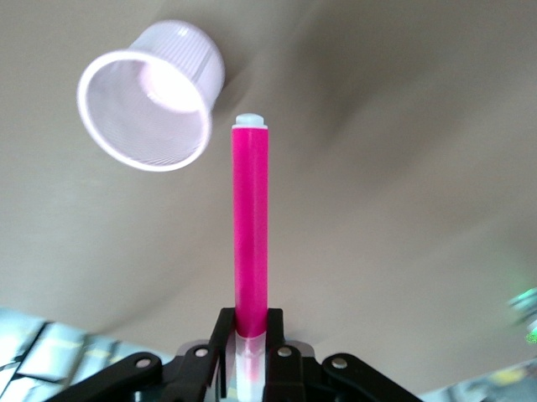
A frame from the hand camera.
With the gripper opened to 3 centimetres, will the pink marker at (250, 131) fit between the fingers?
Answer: Yep
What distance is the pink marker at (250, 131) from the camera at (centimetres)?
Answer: About 12.1 centimetres
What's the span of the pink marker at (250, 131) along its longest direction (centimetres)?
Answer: About 9.5 centimetres
